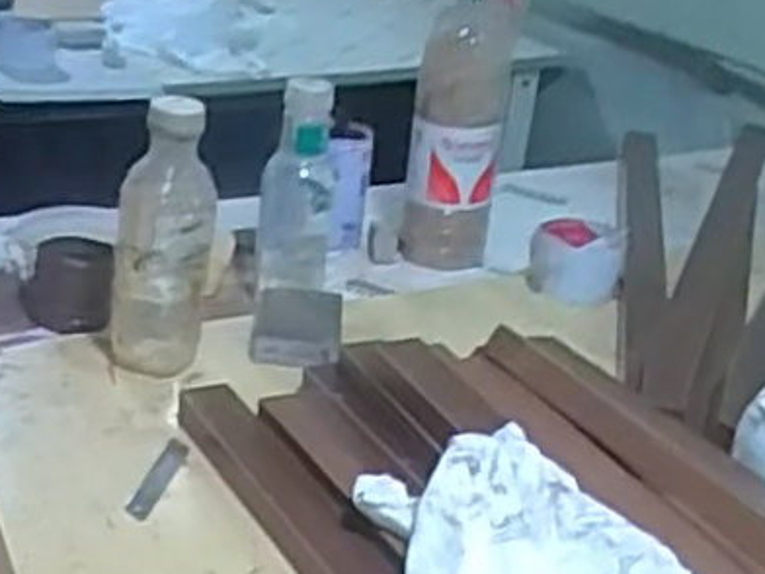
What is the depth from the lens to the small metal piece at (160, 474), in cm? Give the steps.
Edges: (183, 442), (132, 517)
Actual span across the view ≈ 6.2 cm
Span in the image = √((183 − 132)² + (517 − 442)²) = 91 px
Focal length ≈ 1250 px
Distance from the camera = focal length × actual span / span in the image = 1250 × 6.2 / 91 = 85.2 cm
